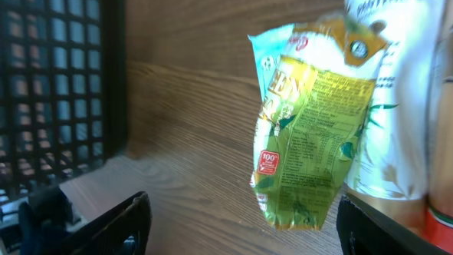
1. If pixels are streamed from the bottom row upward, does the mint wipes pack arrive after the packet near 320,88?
Yes
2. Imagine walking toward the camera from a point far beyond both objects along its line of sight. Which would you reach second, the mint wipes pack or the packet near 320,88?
The packet
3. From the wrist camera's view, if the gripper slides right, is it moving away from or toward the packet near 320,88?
Toward
